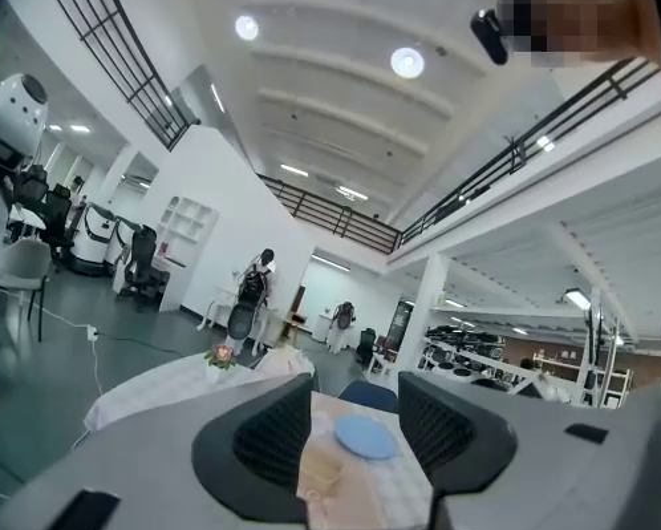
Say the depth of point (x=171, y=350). 184.6 cm from the camera.
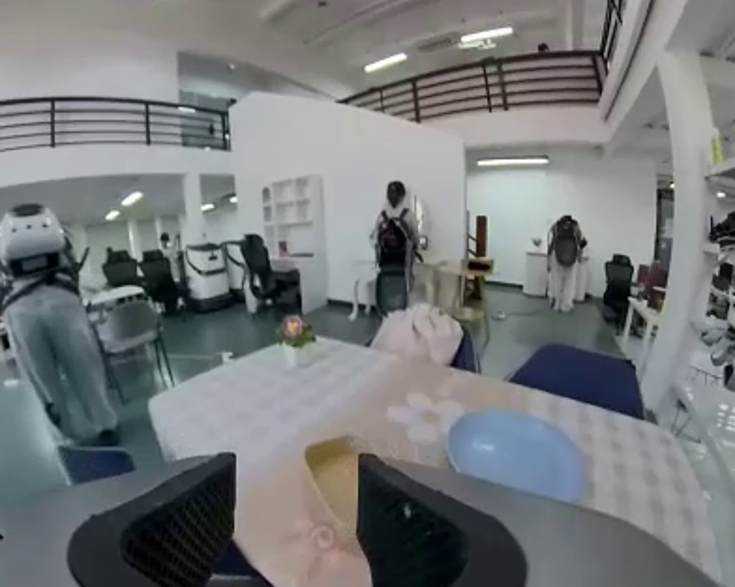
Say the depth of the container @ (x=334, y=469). 39.8 cm from the camera.
